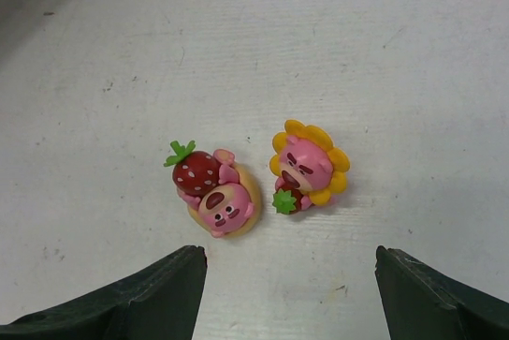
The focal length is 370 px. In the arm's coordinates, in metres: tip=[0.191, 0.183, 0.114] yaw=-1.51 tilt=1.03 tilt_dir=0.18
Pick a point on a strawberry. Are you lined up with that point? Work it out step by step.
Strawberry: pixel (196, 167)
Where the gripper would land, going straight down: (318, 244)
Error right in the image ≈ -0.071 m
Error up in the image ≈ 0.048 m
Image right, in the arm's axes = (cos(yaw), sin(yaw)) = (cos(-1.51), sin(-1.51)) = (0.061, -0.998)
Image up, in the arm's axes = (-sin(yaw), cos(yaw)) = (0.998, 0.061)
Move = error right × image right + error up × image up = -0.071 × (0.061, -0.998) + 0.048 × (0.998, 0.061) = (0.044, 0.074) m
Goal = tip + move = (0.191, 0.183) + (0.044, 0.074) = (0.235, 0.257) m
Length of the move = √(0.044² + 0.074²) = 0.086 m
Lined up (within 0.02 m)? 0.086 ≥ 0.02, so no
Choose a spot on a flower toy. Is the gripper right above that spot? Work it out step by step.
Flower toy: pixel (309, 167)
Where the gripper would land, going straight down: (318, 244)
Error right in the image ≈ 0.001 m
Error up in the image ≈ 0.045 m
Image right, in the arm's axes = (cos(yaw), sin(yaw)) = (cos(-1.51), sin(-1.51)) = (0.061, -0.998)
Image up, in the arm's axes = (-sin(yaw), cos(yaw)) = (0.998, 0.061)
Move = error right × image right + error up × image up = 0.001 × (0.061, -0.998) + 0.045 × (0.998, 0.061) = (0.045, 0.002) m
Goal = tip + move = (0.191, 0.183) + (0.045, 0.002) = (0.236, 0.185) m
Length of the move = √(0.045² + 0.002²) = 0.045 m
Lined up (within 0.02 m)? 0.045 ≥ 0.02, so no
